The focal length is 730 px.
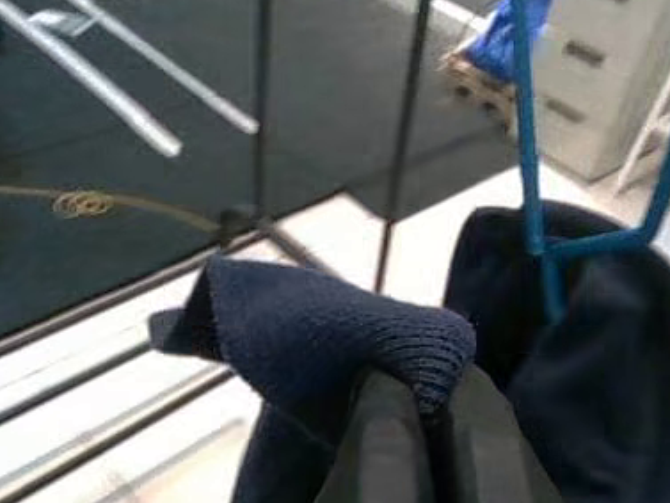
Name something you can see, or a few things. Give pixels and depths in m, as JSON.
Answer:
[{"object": "garment", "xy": [327, 333], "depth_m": 0.098}]

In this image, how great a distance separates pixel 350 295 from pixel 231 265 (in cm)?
3.5

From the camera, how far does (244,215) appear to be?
47.49 inches

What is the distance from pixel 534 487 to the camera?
0.07m

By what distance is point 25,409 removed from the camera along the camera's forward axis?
0.91 meters

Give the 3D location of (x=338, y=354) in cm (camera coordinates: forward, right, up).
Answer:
(9.6, 0.1, -1.4)

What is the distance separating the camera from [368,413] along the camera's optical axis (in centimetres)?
7.9

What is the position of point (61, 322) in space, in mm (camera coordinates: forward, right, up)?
(1104, -413, -108)

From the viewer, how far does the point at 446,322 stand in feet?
0.30

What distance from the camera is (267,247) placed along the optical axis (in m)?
1.30

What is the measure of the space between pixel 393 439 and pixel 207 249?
48.32 inches

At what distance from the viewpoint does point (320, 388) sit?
10.0 cm

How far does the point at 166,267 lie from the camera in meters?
1.24

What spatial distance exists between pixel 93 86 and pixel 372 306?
1.70 metres

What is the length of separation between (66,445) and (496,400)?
1.00m
